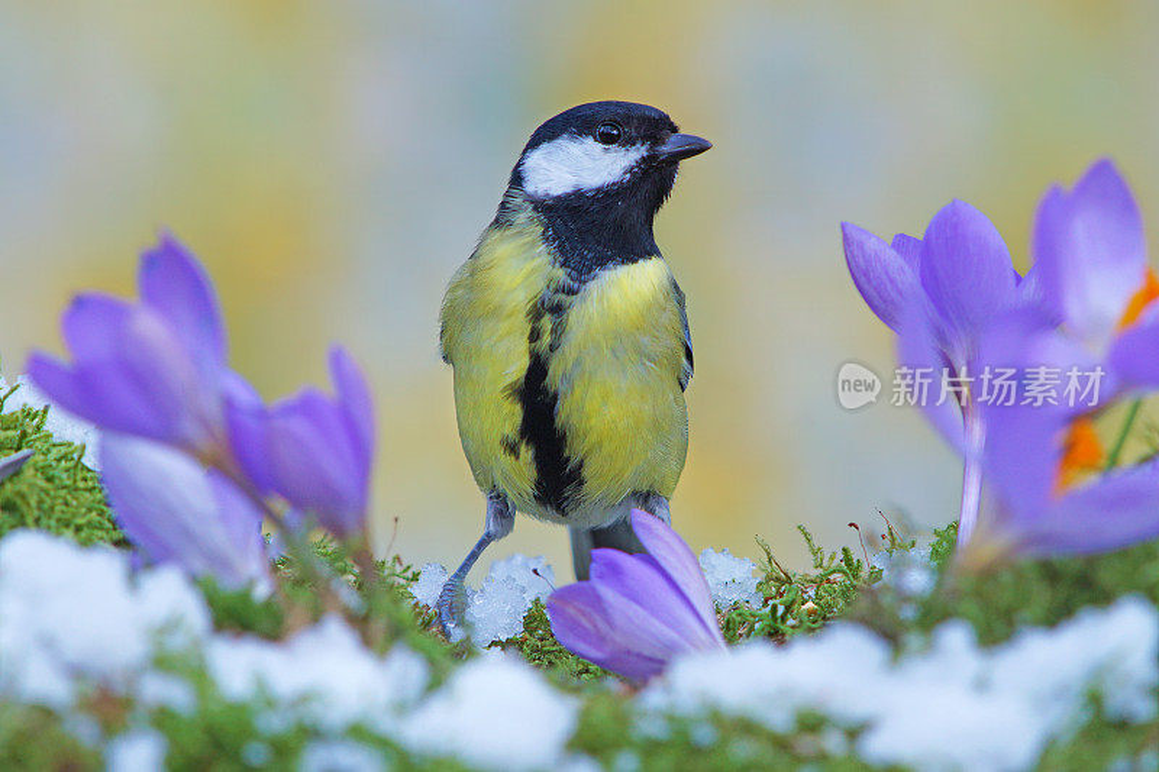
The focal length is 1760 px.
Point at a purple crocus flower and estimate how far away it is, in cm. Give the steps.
Position in the image: (940, 315)
Edge pixels: (932, 219), (967, 538)
Apparent size = √((967 − 932)² + (538 − 219)²) = 321 px
Actual size ≈ 6.2 cm
Depth = focal length × actual size / apparent size = 1760 × 6.2 / 321 = 34.0 cm
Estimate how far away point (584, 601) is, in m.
0.331
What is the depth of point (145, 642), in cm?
28.7
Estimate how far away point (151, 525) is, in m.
0.319
